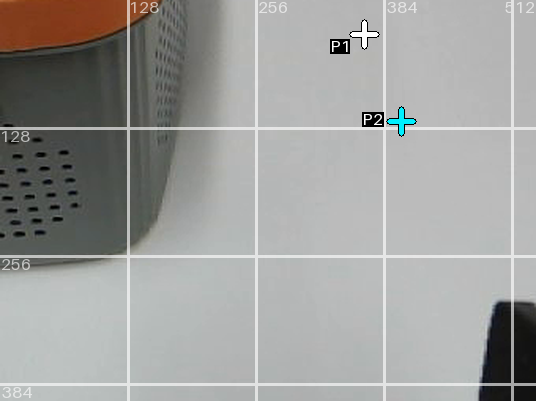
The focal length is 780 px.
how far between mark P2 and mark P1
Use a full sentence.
A straight line from mark P2 to mark P1 would be 0.089 m long.

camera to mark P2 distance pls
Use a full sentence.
Measured from the camera, mark P2 is 0.511 m away.

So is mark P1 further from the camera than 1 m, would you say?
no

